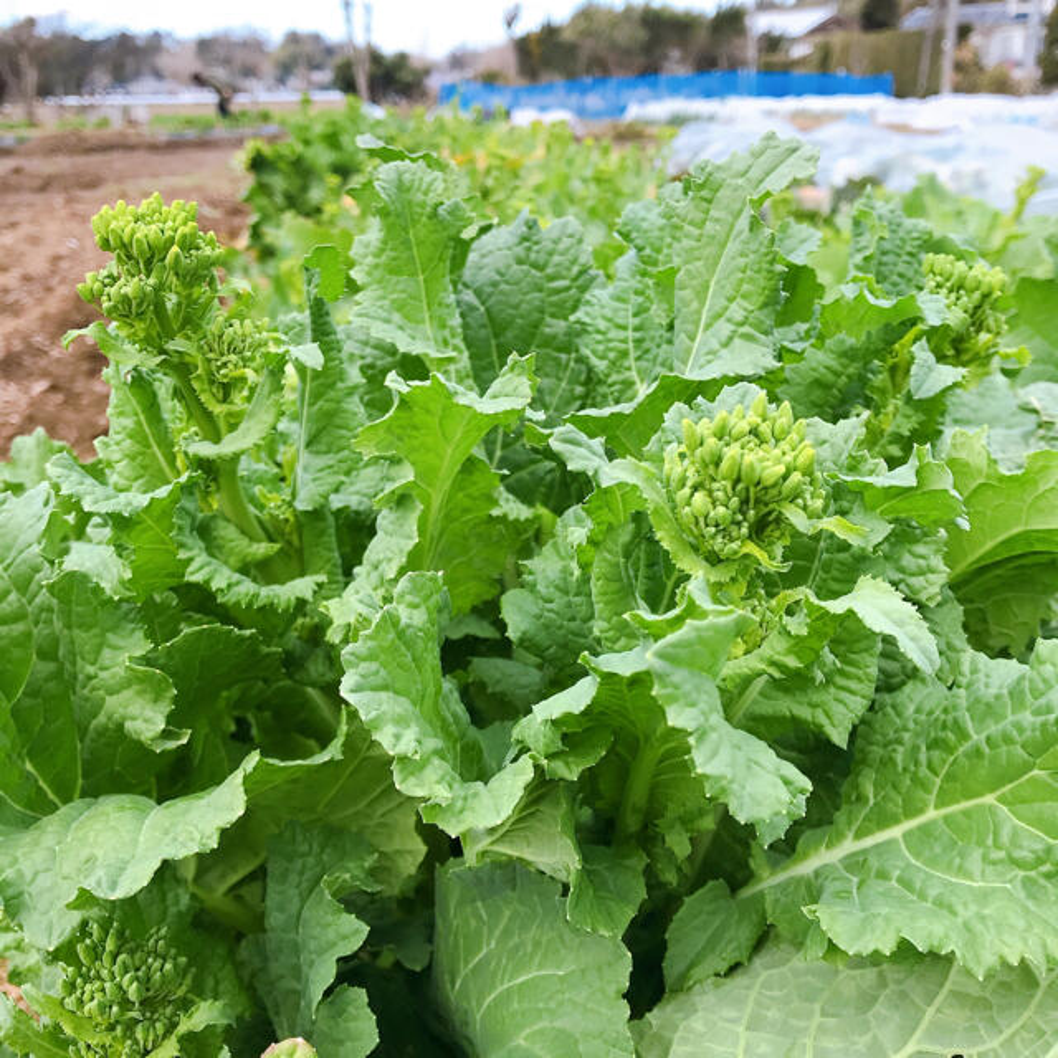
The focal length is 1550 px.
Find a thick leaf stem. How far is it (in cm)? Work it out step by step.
Location: (637, 791)
Opposite edges: (620, 843), (652, 739)
Size in the image = sqrt((652 - 620)^2 + (843 - 739)^2) = 109 px
Physical size ≈ 4.4 cm
Depth = focal length * physical size / size in the image = 1550 * 4.4 / 109 = 62.6 cm
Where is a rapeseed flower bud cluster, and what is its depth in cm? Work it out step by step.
Location: (743, 480)
Opposite edges: (695, 546), (792, 412)
Size in the image = sqrt((792 - 695)^2 + (546 - 412)^2) = 165 px
Physical size ≈ 5.7 cm
Depth = focal length * physical size / size in the image = 1550 * 5.7 / 165 = 53.5 cm
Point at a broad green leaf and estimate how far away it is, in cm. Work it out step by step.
Location: (425, 713)
Opposite edges: (382, 610), (478, 829)
Size in the image = sqrt((478 - 382)^2 + (829 - 610)^2) = 239 px
Physical size ≈ 8.5 cm
Depth = focal length * physical size / size in the image = 1550 * 8.5 / 239 = 55.1 cm
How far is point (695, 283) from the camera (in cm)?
68.9
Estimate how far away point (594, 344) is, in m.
0.714
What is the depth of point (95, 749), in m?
0.627
